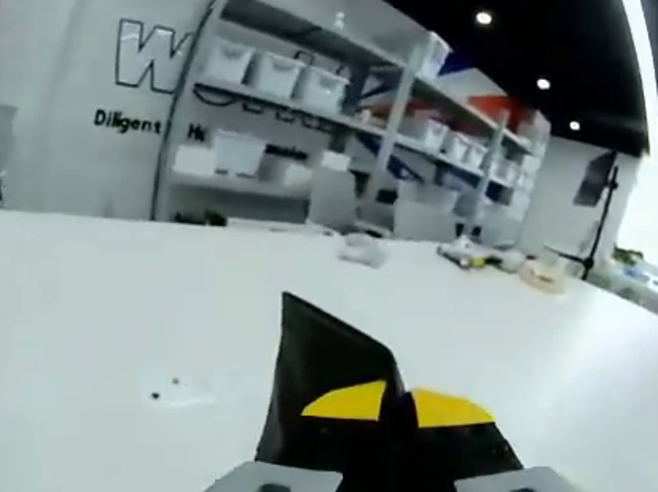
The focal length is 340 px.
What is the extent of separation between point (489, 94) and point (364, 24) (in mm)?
2332

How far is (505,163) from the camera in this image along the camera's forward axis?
11.851 ft

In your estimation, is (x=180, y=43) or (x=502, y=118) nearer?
(x=180, y=43)

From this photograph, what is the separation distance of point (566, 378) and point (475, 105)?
4227mm

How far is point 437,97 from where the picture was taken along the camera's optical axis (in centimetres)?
281.4

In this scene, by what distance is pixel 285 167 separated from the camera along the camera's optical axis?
2235 millimetres

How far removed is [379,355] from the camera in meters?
0.125

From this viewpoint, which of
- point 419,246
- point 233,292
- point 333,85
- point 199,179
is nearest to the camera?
point 233,292

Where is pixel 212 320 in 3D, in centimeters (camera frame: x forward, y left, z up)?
(47.6, 17.6, -10.9)

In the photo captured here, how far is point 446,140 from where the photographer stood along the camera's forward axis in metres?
2.921

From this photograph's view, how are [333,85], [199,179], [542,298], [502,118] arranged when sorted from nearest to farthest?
[542,298] < [199,179] < [333,85] < [502,118]

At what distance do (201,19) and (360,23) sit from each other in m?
1.453

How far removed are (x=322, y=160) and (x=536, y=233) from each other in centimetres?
411.5

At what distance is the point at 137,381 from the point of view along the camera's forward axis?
309mm

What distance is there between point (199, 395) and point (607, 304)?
151.2 centimetres

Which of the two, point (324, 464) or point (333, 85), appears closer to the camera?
point (324, 464)

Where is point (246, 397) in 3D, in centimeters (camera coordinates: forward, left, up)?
(34.4, 9.9, -16.6)

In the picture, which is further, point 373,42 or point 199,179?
point 373,42

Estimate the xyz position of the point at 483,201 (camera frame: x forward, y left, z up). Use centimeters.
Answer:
(370.2, -182.4, 53.5)

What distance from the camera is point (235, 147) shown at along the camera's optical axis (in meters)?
2.093

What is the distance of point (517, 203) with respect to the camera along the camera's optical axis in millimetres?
4395

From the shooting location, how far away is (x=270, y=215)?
270.2cm

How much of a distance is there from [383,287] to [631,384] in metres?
0.629
